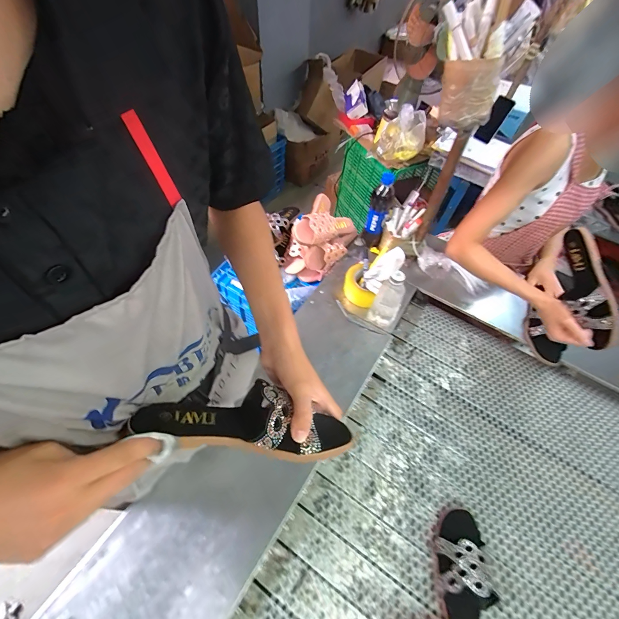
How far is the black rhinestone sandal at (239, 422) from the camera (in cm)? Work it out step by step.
Edges: (136, 412), (352, 439)
True size ≈ 26.1 cm
Apparent size = √((352 - 136)² + (439 - 412)²) = 218 px
Focal length ≈ 300 px
Distance = focal length × true size / apparent size = 300 × 26.1 / 218 = 35.9 cm
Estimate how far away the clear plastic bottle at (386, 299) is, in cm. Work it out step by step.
Edges: (402, 272), (376, 325)
True size ≈ 14.5 cm
Apparent size = √((402 - 376)² + (325 - 272)²) = 59 px
Distance = focal length × true size / apparent size = 300 × 14.5 / 59 = 73.7 cm
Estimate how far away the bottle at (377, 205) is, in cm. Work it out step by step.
Edges: (389, 171), (370, 249)
True size ≈ 23.5 cm
Apparent size = √((389 - 370)² + (249 - 171)²) = 80 px
Distance = focal length × true size / apparent size = 300 × 23.5 / 80 = 88.1 cm
